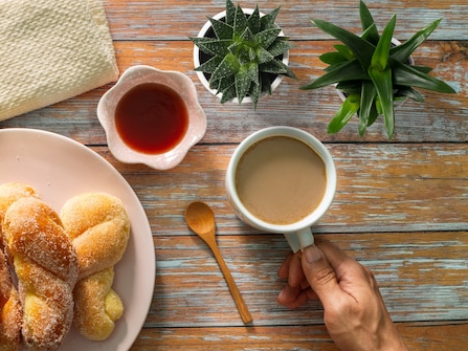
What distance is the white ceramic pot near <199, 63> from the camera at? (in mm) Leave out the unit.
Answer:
788
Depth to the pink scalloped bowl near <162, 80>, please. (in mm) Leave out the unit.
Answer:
799
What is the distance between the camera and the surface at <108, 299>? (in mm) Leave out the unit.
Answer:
786
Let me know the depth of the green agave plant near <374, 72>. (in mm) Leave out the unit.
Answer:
739
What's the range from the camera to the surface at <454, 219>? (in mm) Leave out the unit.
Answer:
844
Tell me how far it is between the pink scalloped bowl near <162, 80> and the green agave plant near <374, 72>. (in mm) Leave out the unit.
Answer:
186
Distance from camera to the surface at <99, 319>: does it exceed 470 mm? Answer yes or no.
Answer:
yes
